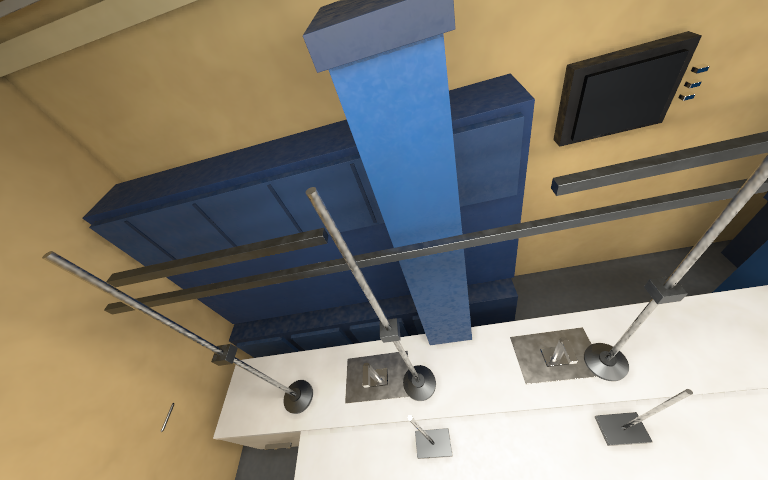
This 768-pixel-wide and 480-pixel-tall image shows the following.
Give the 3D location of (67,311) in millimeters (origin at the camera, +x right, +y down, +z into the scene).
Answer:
(-2135, 482, 1955)

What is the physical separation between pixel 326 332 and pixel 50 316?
1964 mm

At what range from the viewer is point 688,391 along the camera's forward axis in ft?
4.012

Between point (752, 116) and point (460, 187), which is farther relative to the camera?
point (752, 116)

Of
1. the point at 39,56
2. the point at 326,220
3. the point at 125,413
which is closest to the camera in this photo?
the point at 326,220

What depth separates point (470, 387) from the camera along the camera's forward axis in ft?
7.217

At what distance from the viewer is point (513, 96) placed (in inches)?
63.55

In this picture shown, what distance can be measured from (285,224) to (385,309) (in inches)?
53.18

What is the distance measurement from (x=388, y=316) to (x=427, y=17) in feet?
8.041

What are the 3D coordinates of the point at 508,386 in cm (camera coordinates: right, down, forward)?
(92.0, 108.2, 214.0)

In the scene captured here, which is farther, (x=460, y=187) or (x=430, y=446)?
(x=430, y=446)

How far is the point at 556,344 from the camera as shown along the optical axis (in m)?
2.236

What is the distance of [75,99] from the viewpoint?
198.9 centimetres

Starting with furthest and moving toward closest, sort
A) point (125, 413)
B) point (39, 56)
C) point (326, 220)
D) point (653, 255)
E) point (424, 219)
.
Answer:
point (653, 255) → point (125, 413) → point (39, 56) → point (424, 219) → point (326, 220)

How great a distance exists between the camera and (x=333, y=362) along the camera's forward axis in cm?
261.2

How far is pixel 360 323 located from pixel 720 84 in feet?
11.051

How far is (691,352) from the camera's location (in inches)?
78.43

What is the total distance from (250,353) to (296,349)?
1.703 ft

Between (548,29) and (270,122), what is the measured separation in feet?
6.337

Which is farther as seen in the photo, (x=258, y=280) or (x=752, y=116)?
(x=752, y=116)

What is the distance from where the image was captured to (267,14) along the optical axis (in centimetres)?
168.0

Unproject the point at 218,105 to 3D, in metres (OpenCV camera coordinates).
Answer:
(-1.169, -0.950, 2.046)

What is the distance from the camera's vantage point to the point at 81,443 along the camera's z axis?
1892 mm
